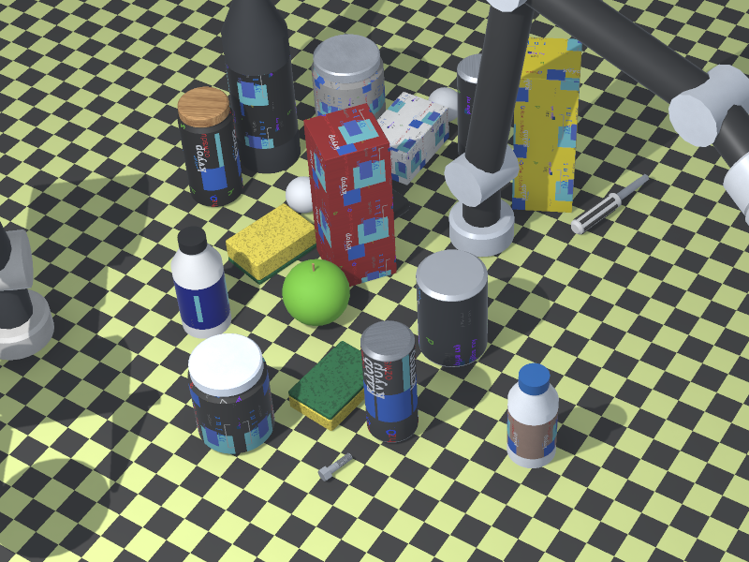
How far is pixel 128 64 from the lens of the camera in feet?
6.763

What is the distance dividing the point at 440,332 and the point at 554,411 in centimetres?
16.7

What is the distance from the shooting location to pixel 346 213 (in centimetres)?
168.0

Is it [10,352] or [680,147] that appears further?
[680,147]

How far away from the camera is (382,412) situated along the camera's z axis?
156.8 centimetres

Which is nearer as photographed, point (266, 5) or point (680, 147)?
point (266, 5)

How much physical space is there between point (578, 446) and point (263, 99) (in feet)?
1.810

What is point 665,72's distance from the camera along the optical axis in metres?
1.474

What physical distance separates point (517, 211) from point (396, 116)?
0.189 meters

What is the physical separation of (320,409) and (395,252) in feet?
0.752

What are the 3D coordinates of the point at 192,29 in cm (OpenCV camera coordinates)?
(-24.4, -33.7, 210.7)

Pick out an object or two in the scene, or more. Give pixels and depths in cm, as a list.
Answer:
- bottle (532,418): 151.7 cm

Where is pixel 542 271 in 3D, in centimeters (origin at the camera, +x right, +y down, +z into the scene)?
(18.8, -1.1, 176.4)

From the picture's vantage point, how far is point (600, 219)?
1.806m

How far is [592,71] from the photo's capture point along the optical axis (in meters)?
2.005

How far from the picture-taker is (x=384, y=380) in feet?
5.023

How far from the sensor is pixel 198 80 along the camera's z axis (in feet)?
6.664
